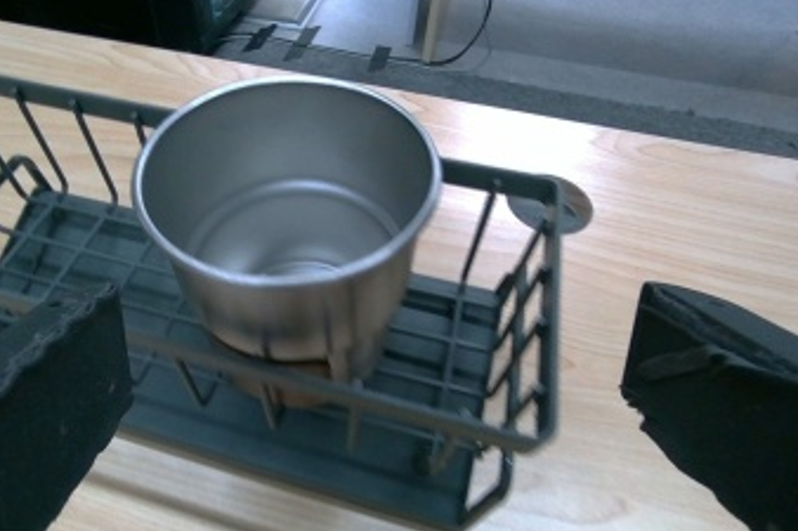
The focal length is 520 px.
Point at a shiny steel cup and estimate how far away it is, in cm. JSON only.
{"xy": [289, 225], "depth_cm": 18.4}
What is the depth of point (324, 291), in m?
0.119
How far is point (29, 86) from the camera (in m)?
0.201
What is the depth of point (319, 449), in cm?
20.0
